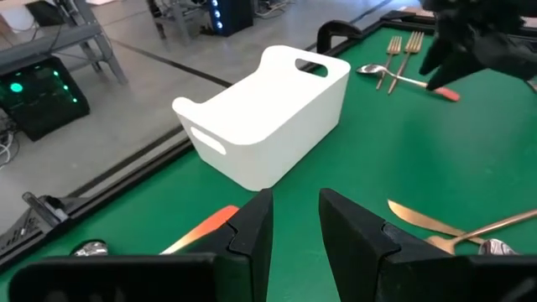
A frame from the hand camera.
Prompt: Compared with the spoon at 372,68, which side edge of the frame is the slim gold utensil at 492,226 closer to, right or left?
Response: right

Prompt: If you ran a tape measure from the lens to each object, which of the spoon at 372,68 or the slim gold utensil at 492,226 would give the larger reading?
Response: the spoon

Prompt: If someone pokes the left side of the spoon at 372,68 from the camera's perspective, does it slide farther or closer with respect to the slim gold utensil at 492,226?
Response: closer

